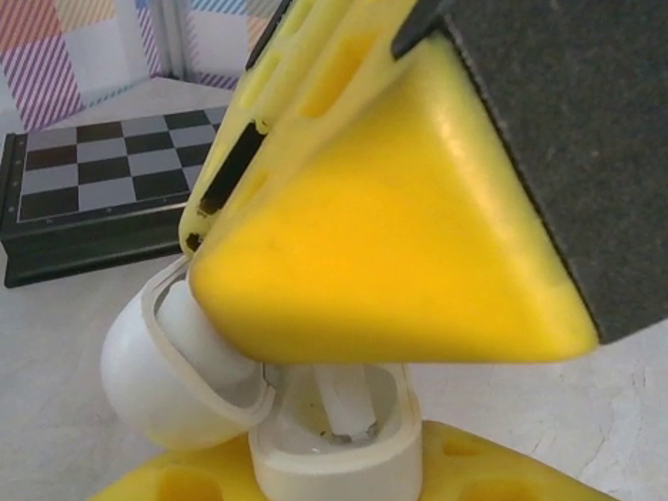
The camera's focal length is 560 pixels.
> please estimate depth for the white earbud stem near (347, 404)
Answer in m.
0.064 m
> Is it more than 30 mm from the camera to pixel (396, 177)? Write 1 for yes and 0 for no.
1
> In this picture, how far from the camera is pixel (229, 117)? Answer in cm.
8.9 cm
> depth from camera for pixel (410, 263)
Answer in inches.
1.9 in
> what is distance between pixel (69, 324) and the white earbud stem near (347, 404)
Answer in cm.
35.0 cm
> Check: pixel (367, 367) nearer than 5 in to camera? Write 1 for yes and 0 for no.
1
